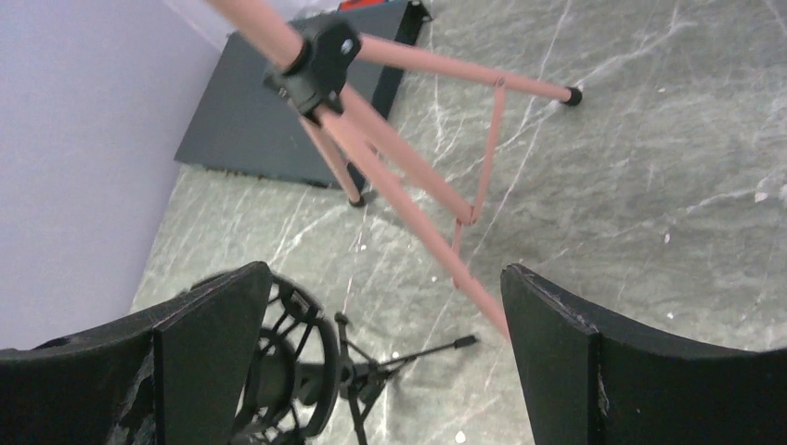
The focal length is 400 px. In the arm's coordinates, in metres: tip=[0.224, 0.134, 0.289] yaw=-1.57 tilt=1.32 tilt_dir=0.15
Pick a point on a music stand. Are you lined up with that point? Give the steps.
Music stand: pixel (313, 56)
Going straight down, the gripper lands at: (552, 343)
Gap right in the picture ≈ -0.042 m
Gap up in the picture ≈ 0.120 m
Picture right, in the arm's axes = (cos(yaw), sin(yaw)) = (cos(-1.57), sin(-1.57)) = (0.001, -1.000)
Picture up, in the arm's axes = (-sin(yaw), cos(yaw)) = (1.000, 0.001)
Move = gap right * picture right + gap up * picture up = -0.042 * (0.001, -1.000) + 0.120 * (1.000, 0.001) = (0.120, 0.042) m
Goal = tip + move = (0.224, 0.134) + (0.120, 0.042) = (0.344, 0.176) m
Length of the move = sqrt(0.120^2 + 0.042^2) = 0.127 m
Lined up (within 0.02 m)? 0.127 >= 0.02, so no
